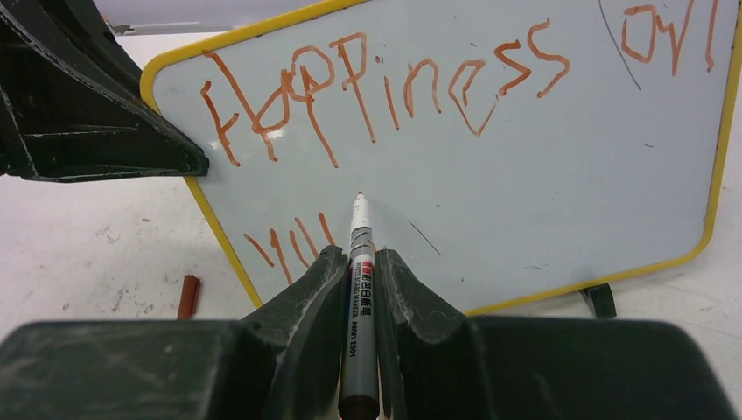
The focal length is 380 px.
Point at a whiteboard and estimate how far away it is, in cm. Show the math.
Pixel: (521, 120)
Edges: (208, 156), (724, 156)
Span in the image = 724 - 208 = 516 px
Real span ~ 29.0 cm
Depth = focal length * real span / span in the image = 380 * 29.0 / 516 = 21.4 cm
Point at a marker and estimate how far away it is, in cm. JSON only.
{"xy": [359, 375], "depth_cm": 8.7}
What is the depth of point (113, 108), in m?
0.180
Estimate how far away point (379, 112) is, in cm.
19.8
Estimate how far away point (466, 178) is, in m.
0.220
